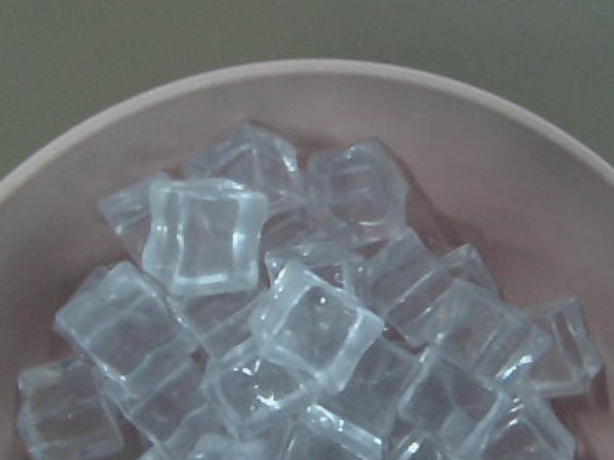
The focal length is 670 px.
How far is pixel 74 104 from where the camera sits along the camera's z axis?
9.85 inches

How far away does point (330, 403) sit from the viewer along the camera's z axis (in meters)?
0.172

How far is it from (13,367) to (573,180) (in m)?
0.153

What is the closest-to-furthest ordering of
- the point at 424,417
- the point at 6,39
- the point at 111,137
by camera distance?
the point at 111,137 < the point at 424,417 < the point at 6,39

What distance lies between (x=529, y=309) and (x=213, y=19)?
6.18 inches

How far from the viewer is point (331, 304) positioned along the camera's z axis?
16.4 centimetres

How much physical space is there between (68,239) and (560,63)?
0.191 metres

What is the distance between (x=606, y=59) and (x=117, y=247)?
0.197 meters

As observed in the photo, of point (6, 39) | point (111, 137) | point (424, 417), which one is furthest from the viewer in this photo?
point (6, 39)

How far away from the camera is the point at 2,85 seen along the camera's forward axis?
25.0 cm

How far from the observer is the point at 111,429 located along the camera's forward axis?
0.182 metres

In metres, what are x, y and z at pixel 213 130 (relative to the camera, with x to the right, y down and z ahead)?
(-0.023, -0.025, 0.169)

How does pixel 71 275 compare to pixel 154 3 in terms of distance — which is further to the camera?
pixel 154 3

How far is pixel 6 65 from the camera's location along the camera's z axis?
251 millimetres

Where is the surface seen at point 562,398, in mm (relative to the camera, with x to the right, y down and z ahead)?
(74, 49, 190)

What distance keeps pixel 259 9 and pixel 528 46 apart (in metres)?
0.105

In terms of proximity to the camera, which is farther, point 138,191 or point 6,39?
point 6,39

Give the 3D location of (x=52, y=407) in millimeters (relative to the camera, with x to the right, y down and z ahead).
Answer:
(-67, 47, 181)

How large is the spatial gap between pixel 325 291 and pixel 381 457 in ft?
0.155

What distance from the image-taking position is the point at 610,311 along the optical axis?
177 mm

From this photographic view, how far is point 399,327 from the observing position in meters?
0.179

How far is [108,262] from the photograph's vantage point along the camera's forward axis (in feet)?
0.643

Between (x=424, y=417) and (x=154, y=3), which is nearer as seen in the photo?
(x=424, y=417)
